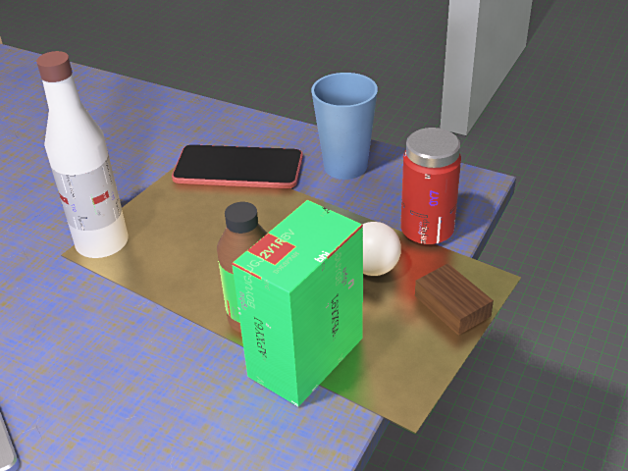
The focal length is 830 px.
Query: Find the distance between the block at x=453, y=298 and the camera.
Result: 32.6 inches
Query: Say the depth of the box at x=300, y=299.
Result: 27.0 inches
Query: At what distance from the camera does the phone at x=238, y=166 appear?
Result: 40.7 inches
